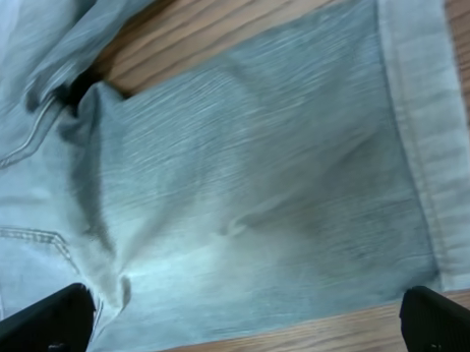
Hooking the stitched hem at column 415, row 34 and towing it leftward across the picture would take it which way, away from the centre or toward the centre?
Toward the centre.
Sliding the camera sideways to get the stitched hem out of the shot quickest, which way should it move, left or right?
Left.
